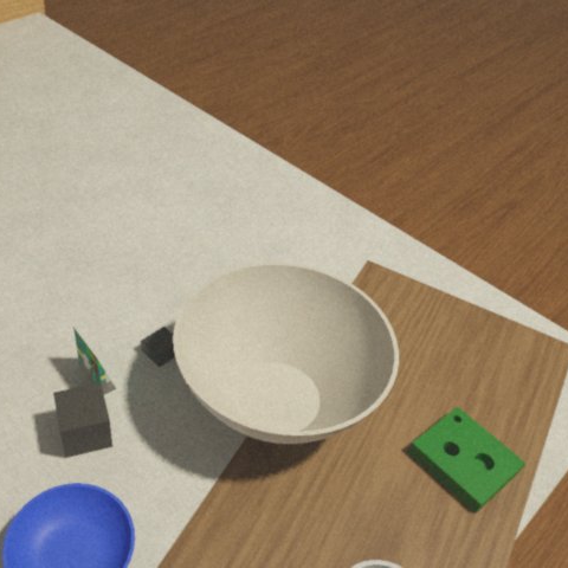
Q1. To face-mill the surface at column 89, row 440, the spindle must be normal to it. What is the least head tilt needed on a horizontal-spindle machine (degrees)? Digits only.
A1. 0

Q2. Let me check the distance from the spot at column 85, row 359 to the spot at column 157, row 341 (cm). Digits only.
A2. 7.7

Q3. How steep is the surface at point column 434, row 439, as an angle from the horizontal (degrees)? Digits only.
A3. 0

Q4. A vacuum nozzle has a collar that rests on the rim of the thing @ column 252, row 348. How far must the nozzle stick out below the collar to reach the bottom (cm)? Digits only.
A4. 8.8

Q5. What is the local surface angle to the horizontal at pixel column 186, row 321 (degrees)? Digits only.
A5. 69

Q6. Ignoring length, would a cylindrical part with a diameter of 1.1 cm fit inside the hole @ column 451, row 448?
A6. yes

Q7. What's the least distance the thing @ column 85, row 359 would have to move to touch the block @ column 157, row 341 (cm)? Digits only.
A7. 4.5

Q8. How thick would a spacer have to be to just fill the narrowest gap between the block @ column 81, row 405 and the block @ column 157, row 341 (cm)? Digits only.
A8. 7.2

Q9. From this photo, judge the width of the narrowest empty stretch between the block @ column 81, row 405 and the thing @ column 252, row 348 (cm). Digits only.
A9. 7.6

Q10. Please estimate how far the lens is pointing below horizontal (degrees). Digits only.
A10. 44

